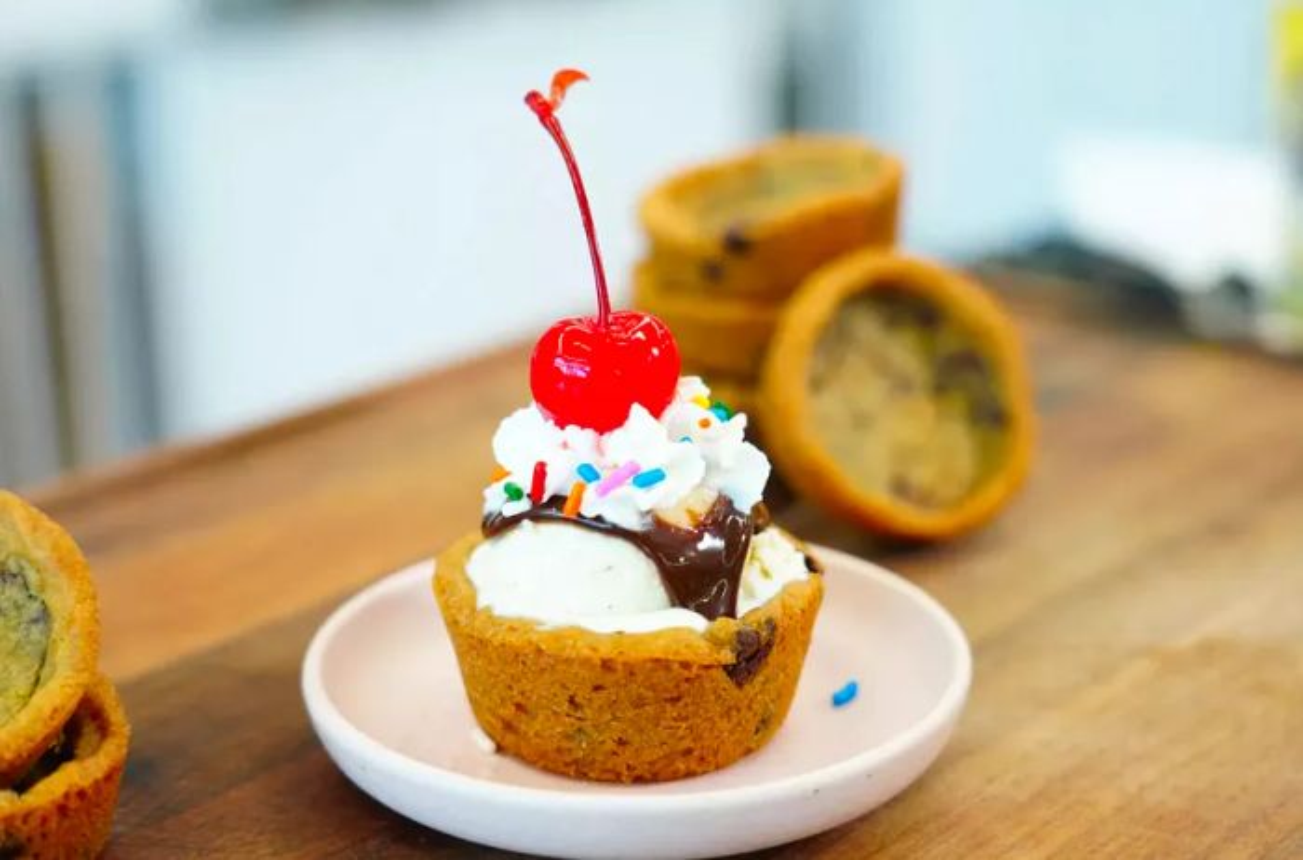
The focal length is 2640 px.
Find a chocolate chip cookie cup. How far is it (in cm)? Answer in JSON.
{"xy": [628, 682], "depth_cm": 46.4}
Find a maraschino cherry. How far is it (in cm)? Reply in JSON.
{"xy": [604, 341], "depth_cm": 47.2}
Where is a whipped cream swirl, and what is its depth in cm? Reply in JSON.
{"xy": [633, 462], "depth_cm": 47.3}
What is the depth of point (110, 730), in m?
0.452
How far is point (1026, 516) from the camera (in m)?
0.629
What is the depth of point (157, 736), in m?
0.508
